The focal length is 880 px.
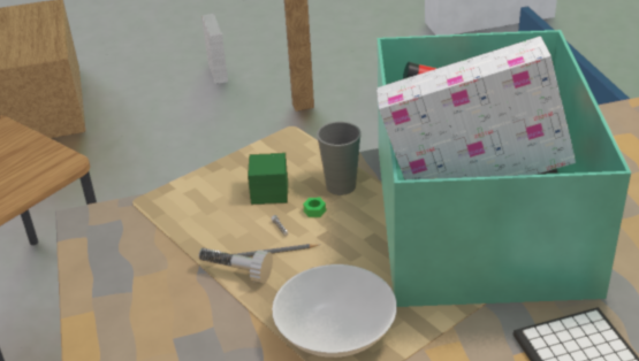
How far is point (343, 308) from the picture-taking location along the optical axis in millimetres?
1239

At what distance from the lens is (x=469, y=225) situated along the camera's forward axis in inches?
45.48

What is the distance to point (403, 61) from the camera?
4.778ft

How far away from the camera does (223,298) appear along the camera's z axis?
1.279m

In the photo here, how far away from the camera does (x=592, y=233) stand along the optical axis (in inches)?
45.83

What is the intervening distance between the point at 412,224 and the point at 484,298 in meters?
0.173

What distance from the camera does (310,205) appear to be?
1.430m

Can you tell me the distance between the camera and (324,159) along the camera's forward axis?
142.4 centimetres

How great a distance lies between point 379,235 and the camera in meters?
1.373

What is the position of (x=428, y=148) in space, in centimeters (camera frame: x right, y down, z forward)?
(14.2, -4.1, 113.6)

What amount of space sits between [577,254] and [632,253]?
17.6cm

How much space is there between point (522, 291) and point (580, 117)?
0.939 feet

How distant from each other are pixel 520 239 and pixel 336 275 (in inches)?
10.41

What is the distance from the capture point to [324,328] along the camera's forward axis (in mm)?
1212

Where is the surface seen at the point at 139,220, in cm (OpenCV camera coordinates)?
(-29.3, 6.5, 143.8)

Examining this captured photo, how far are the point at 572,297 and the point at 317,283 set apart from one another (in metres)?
0.362

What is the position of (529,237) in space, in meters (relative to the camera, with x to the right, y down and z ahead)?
(0.280, 0.076, 1.167)
